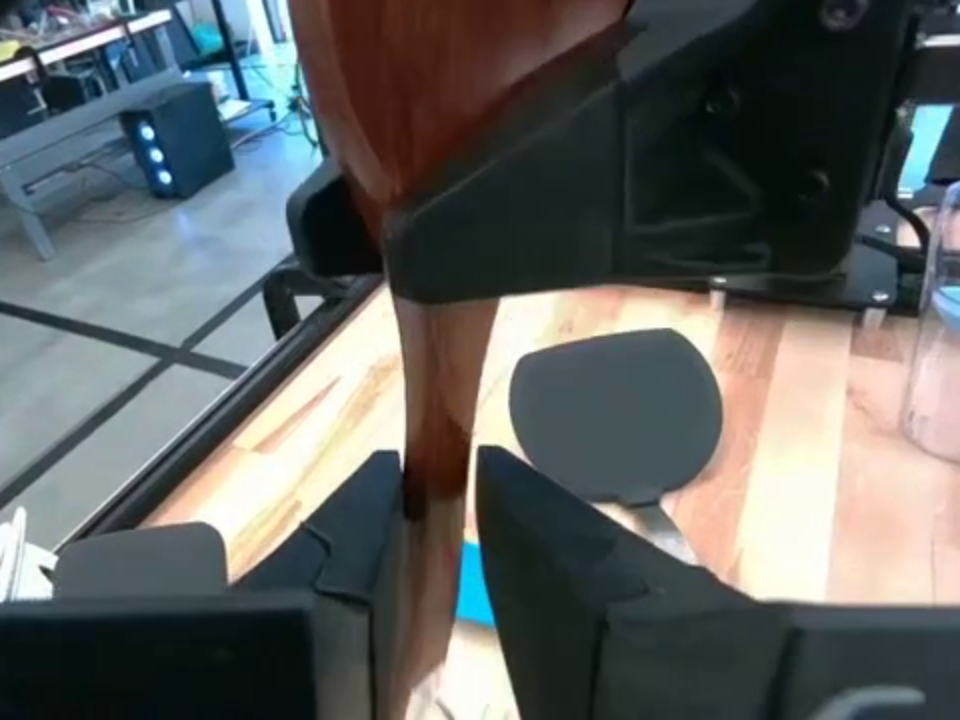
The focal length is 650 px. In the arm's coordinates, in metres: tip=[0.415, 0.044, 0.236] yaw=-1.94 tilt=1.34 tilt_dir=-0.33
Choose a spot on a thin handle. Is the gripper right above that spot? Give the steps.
Thin handle: at (431, 433)
Where the gripper would land: (446, 479)
Gap right in the picture ≈ -0.001 m
Gap up in the picture ≈ -0.009 m (as if seen from straight overhead; perspective puts the point's pixel above the landing spot)
Picture right, in the arm's axes = (cos(yaw), sin(yaw)) = (cos(-1.94), sin(-1.94)) = (-0.361, -0.933)
Picture up, in the arm's axes = (-sin(yaw), cos(yaw)) = (0.933, -0.361)
Move = gap right × picture right + gap up × picture up = -0.001 × (-0.361, -0.933) + (-0.009) × (0.933, -0.361) = (-0.008, 0.004) m
Target = tip + move = (0.415, 0.044) + (-0.008, 0.004) = (0.407, 0.048) m
Distance to move = √((-0.008)² + 0.004²) = 0.009 m
Lined up (within 0.02 m)? 0.009 < 0.02, so yes
